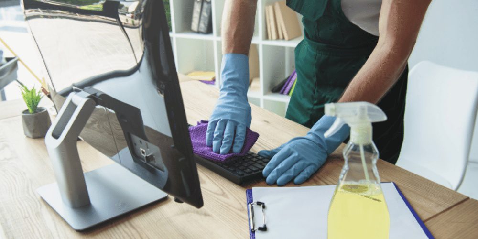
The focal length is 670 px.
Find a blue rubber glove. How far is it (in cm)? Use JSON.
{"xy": [231, 106], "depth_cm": 189.5}
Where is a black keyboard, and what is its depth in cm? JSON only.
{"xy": [237, 167], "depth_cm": 164.4}
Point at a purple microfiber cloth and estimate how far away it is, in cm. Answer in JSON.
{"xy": [208, 151], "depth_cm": 171.2}
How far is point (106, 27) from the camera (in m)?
1.334
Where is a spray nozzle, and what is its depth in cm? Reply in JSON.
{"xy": [354, 118], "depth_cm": 116.7}
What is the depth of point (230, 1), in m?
2.219
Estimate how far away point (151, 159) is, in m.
1.400
